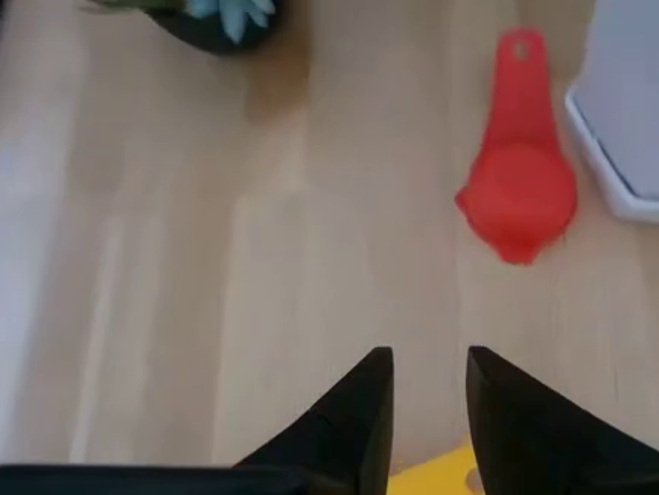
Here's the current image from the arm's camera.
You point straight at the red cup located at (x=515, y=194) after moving 2.3 inches right and 0.4 inches up.
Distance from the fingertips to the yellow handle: 4.2 inches.
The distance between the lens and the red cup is 9.9 inches.
